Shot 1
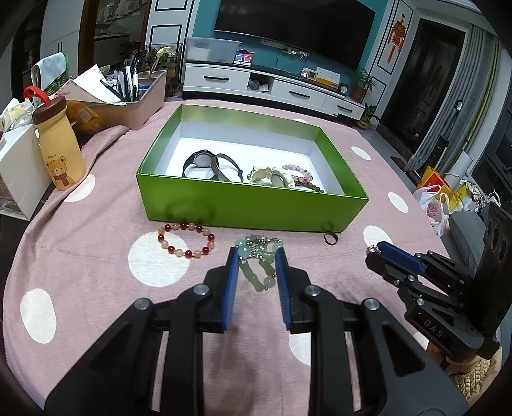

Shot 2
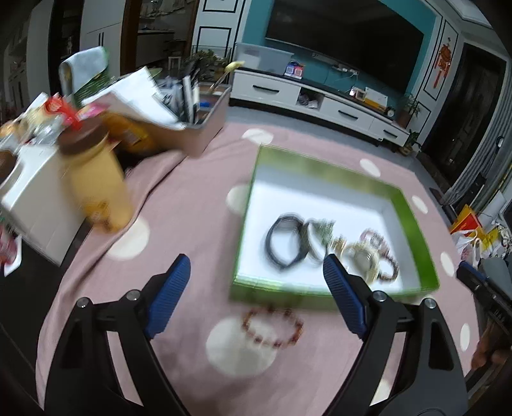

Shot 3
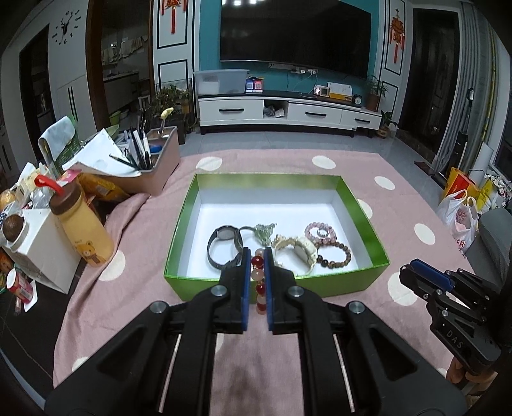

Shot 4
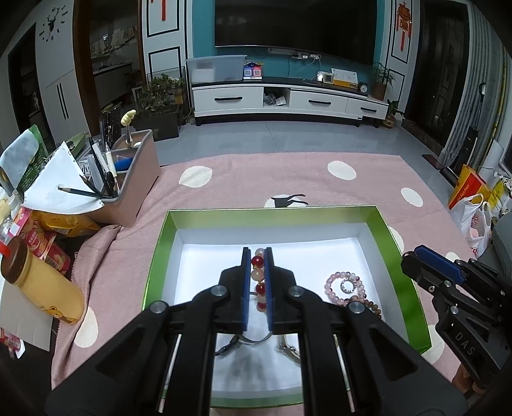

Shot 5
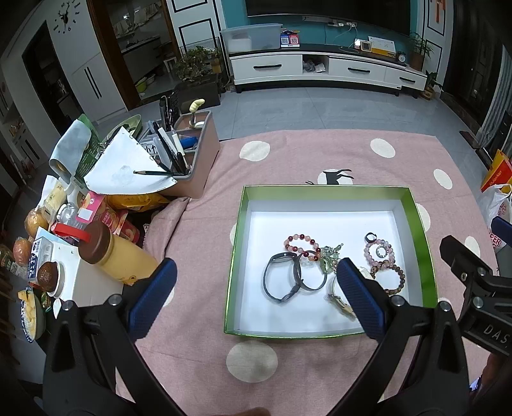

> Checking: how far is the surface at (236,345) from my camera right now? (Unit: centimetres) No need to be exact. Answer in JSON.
{"result_cm": 23}
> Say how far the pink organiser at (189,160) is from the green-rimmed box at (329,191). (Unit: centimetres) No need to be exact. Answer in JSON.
{"result_cm": 26}
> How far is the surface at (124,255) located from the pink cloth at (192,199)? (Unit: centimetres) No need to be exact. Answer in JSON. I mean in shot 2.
{"result_cm": 13}
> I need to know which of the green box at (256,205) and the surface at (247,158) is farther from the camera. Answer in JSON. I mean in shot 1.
{"result": "surface at (247,158)"}
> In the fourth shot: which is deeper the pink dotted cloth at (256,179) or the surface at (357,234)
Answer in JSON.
{"result": "pink dotted cloth at (256,179)"}
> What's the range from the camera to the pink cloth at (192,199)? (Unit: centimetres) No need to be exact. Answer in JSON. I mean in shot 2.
{"result_cm": 28}
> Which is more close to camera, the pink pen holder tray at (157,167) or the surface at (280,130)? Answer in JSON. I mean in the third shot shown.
{"result": "pink pen holder tray at (157,167)"}
